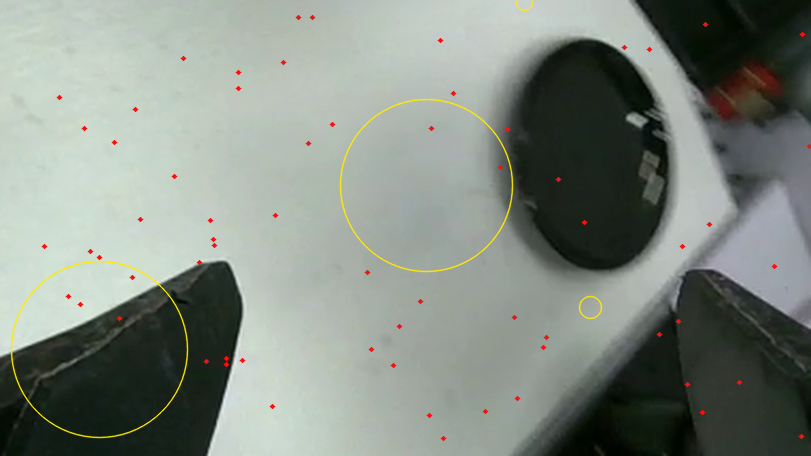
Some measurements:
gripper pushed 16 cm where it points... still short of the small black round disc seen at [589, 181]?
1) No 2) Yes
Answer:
2)
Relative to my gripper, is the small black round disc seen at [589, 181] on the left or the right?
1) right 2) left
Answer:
1)
